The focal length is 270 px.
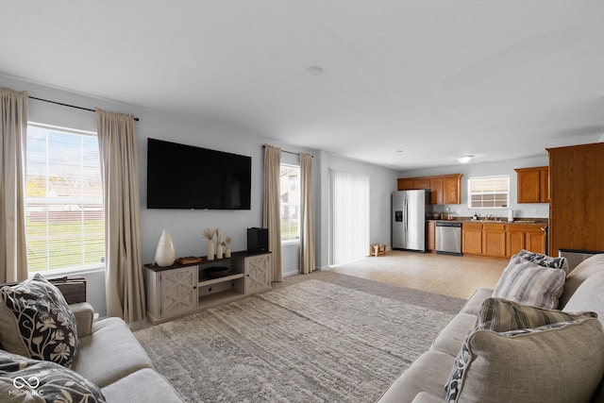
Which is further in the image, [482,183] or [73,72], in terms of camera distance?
[482,183]

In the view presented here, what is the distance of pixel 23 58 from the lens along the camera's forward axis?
2.27m

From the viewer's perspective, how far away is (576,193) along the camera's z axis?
12.1 feet

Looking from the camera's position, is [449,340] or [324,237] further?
[324,237]

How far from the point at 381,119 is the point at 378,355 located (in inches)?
114

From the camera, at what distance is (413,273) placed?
5410mm

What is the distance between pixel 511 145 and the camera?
5.31 m

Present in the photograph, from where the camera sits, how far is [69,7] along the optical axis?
5.50 feet

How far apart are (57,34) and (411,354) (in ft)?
12.4

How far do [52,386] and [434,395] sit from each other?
4.49 feet

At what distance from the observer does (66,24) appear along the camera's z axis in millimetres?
1836

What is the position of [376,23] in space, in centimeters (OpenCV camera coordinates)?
(50, -120, 182)

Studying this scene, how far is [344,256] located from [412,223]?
2721 millimetres

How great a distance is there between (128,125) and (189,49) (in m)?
1.62

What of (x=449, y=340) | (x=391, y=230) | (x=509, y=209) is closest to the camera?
(x=449, y=340)

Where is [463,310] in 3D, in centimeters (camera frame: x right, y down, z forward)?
(135, 90, 224)

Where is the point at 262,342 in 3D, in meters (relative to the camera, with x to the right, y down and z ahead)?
(-0.38, 1.37, 2.62)

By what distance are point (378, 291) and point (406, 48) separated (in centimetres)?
338

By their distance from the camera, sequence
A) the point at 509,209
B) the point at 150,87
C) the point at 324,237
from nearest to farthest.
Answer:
the point at 150,87 → the point at 324,237 → the point at 509,209

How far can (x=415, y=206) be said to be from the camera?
7.89 metres

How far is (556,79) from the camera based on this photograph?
8.50 feet

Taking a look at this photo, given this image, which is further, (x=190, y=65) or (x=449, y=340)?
(x=190, y=65)

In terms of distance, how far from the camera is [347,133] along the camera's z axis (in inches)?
177
